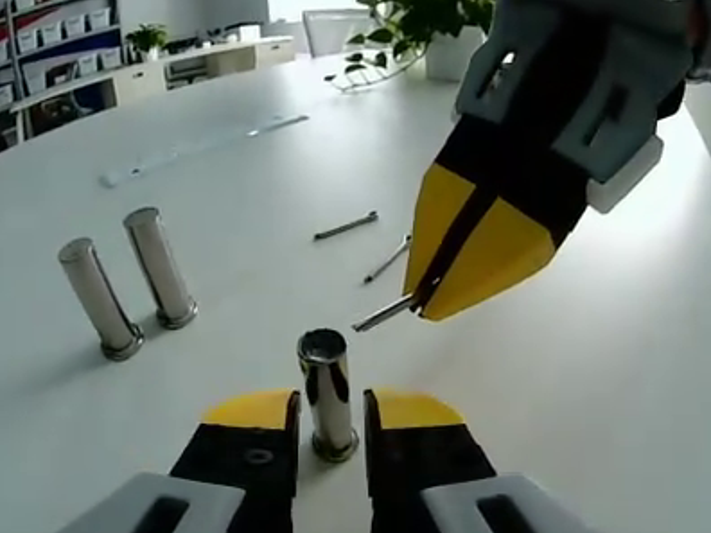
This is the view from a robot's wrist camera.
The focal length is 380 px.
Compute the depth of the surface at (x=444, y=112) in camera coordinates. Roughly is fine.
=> I'd estimate 53cm.
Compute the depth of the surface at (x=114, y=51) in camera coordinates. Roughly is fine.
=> I'd estimate 342cm.
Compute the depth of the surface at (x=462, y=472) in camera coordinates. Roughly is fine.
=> I'd estimate 7cm.
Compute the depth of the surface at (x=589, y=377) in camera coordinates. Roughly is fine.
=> I'd estimate 16cm.
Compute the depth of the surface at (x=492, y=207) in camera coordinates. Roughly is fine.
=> I'd estimate 11cm.
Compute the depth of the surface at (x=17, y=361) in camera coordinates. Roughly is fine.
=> I'd estimate 16cm.
